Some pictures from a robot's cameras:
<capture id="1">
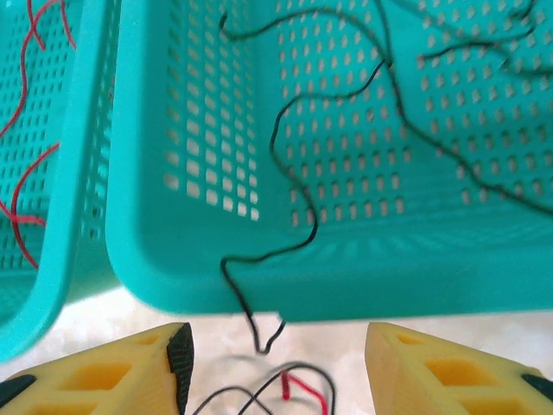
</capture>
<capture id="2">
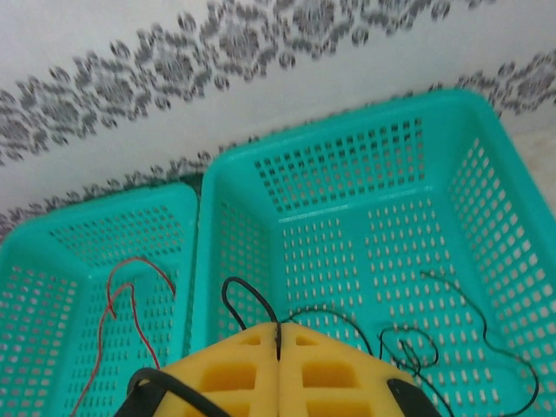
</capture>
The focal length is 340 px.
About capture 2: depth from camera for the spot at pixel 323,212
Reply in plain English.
The estimated depth of the spot at pixel 323,212 from the camera is 0.391 metres.

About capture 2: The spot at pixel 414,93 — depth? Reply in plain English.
From the lens, the spot at pixel 414,93 is about 0.314 metres away.

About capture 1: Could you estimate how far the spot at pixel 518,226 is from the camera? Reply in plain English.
The spot at pixel 518,226 lies at roughly 0.177 metres from the camera.

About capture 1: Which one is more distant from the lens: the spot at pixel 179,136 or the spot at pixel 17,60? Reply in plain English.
Of the pair the spot at pixel 179,136 and the spot at pixel 17,60, the one farther out is the spot at pixel 17,60.

